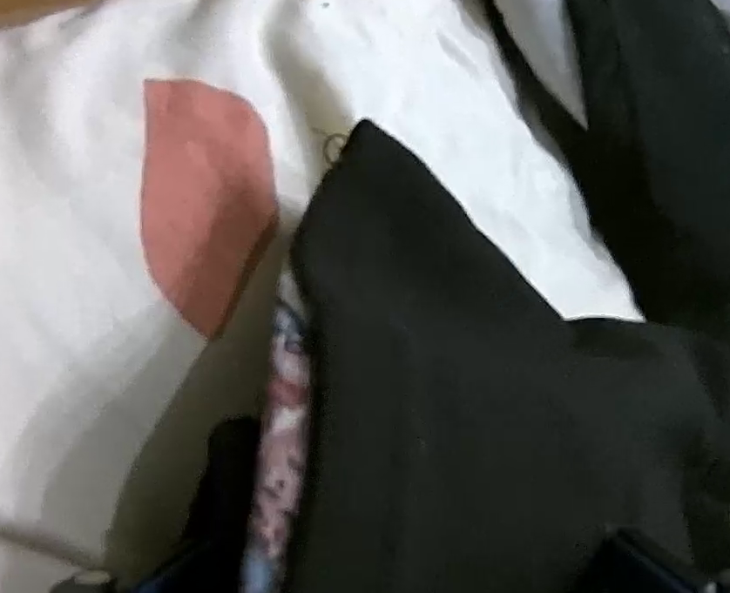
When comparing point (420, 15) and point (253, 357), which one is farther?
point (420, 15)

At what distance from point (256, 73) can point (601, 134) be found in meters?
0.19

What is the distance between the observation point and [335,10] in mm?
232

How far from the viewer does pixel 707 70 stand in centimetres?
32.8

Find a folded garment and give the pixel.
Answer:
(464,418)

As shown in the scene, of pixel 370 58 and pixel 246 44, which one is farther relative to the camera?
pixel 370 58

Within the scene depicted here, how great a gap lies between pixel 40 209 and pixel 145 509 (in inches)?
3.13

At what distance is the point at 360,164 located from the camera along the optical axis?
17.3 cm

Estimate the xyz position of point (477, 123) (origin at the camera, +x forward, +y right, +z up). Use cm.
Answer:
(27.3, 4.8, 7.7)

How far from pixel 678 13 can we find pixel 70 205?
0.35m

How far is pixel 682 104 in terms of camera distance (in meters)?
0.31

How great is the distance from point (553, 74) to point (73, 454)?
11.15 inches

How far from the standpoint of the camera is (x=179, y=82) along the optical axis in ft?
0.61

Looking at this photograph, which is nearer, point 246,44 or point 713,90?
point 246,44

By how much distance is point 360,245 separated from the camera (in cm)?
16.0

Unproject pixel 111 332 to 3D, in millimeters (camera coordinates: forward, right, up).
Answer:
(150, -62, -7)

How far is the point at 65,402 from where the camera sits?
13.6cm

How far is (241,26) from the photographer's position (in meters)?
0.21
